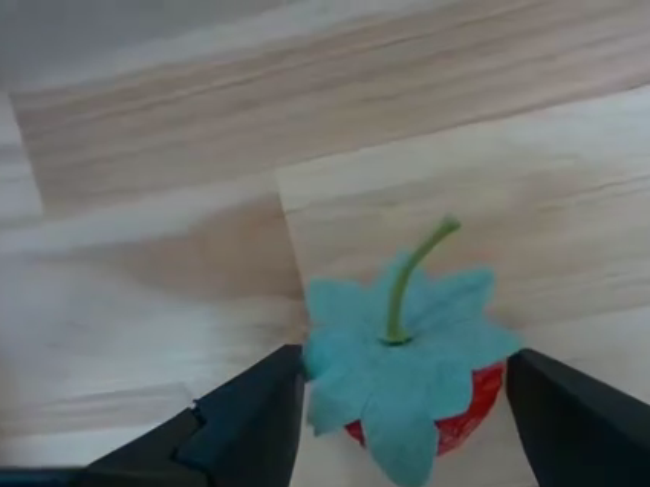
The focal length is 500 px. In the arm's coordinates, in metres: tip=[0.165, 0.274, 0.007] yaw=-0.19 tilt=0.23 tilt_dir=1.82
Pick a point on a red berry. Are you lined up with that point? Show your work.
Red berry: pixel (470, 417)
Spot straight below the gripper: (409, 366)
Error right in the image ≈ 0.013 m
Error up in the image ≈ -0.010 m
Image right, in the arm's axes = (cos(yaw), sin(yaw)) = (cos(-0.19), sin(-0.19)) = (0.982, -0.189)
Image up, in the arm's axes = (-sin(yaw), cos(yaw)) = (0.189, 0.982)
Move = error right * image right + error up * image up = 0.013 * (0.982, -0.189) + (-0.010) * (0.189, 0.982) = (0.011, -0.012) m
Target = tip + move = (0.165, 0.274) + (0.011, -0.012) = (0.176, 0.262) m
Length of the move = sqrt(0.011^2 + (-0.012)^2) = 0.016 m
Lined up (within 0.02 m)? 0.016 < 0.02, so yes
